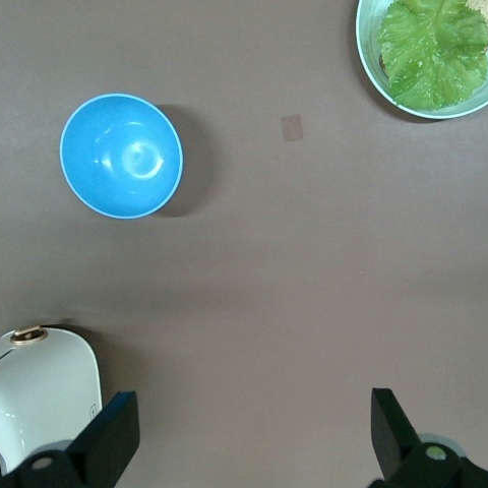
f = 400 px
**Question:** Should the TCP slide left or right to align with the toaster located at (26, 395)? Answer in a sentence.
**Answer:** The lateral correction needed for the toaster located at (26, 395) is to the left.

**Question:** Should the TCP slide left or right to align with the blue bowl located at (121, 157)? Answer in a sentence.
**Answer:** The lateral correction needed for the blue bowl located at (121, 157) is to the left.

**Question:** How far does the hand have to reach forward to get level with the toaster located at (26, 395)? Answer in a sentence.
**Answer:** In the gripper's forward direction, the gap from the tips to the toaster located at (26, 395) measures 22.7 cm.

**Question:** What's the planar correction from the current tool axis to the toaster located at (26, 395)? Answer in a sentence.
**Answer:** The sideways and vertical offset from the gripper's axis to the toaster located at (26, 395) is 25.1 cm left and 10.9 cm down.

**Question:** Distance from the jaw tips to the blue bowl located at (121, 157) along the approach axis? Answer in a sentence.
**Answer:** Looking down the gripper's axis, the fingertips are behind the blue bowl located at (121, 157) by 31.8 cm.

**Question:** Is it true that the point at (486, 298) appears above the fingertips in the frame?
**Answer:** Yes.

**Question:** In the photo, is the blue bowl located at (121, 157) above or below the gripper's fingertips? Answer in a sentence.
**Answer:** In the photo, the blue bowl located at (121, 157) is above the gripper's fingertips.

